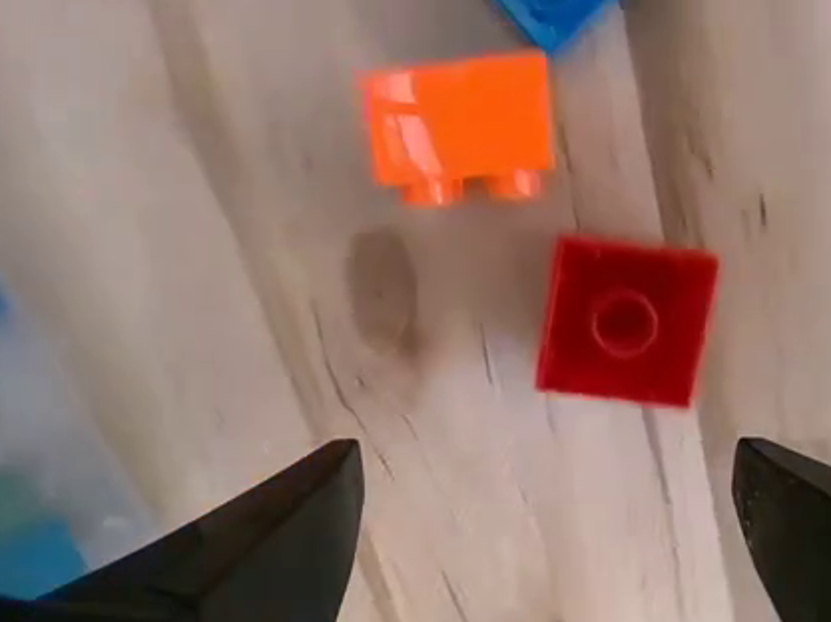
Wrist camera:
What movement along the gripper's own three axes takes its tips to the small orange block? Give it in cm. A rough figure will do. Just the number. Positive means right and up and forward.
-2, +6, +2
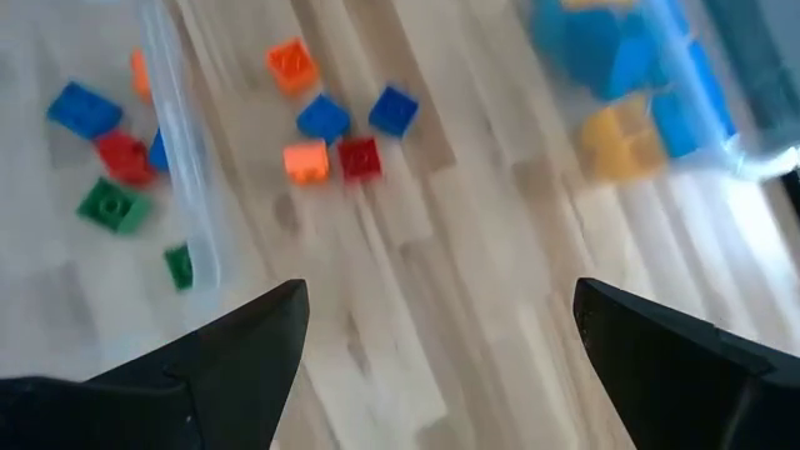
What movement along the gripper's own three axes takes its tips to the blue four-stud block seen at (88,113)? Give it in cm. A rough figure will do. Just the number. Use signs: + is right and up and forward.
-25, +3, +21
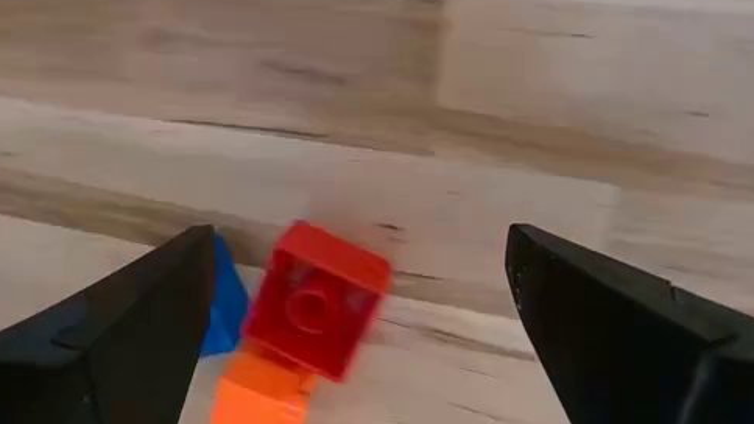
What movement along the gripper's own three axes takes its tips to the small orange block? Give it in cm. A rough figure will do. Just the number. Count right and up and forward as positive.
-3, -5, +2
